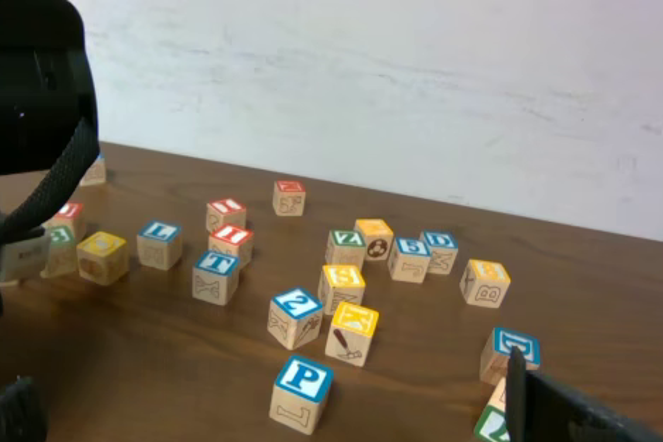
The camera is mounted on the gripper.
Can I get the width of the cube at (307, 376)?
Answer:
0.031 m
Find the distance between the cube at (307, 376) and the camera.
Answer:
0.278 m
